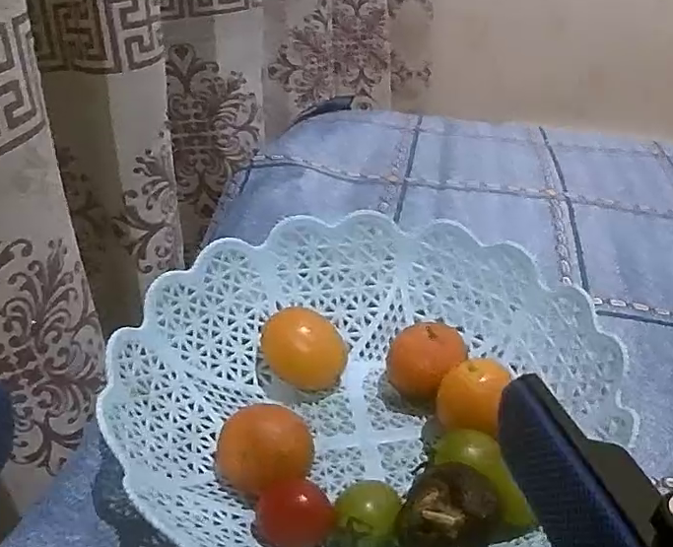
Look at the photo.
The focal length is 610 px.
Prompt: How far from the spot at pixel (399, 418) is the spot at pixel (306, 106)?
A) 0.47 m
B) 0.29 m
Response: A) 0.47 m

Prompt: For this image, determine the depth of the spot at pixel (304, 338).
A) 0.28 m
B) 2.17 m
C) 0.56 m
D) 1.10 m
Response: A) 0.28 m

Prompt: The spot at pixel (306, 106) nearer to the lens than the spot at pixel (348, 278)?
A) No
B) Yes
Response: A) No

Prompt: Q: distance between the spot at pixel (304, 338) and the spot at pixel (299, 222)?
A) 0.07 m
B) 0.05 m
Response: A) 0.07 m

Prompt: How far is the spot at pixel (348, 278) to the spot at pixel (648, 127)?
A) 1.05 m
B) 0.28 m
C) 0.44 m
D) 0.68 m
Response: A) 1.05 m

Prompt: The spot at pixel (648, 127) — depth?
A) 1.87 m
B) 3.18 m
C) 1.11 m
D) 0.65 m
Response: C) 1.11 m

Prompt: Find out if the spot at pixel (645, 20) is farther than 2 m from the camera
A) No
B) Yes
Response: A) No

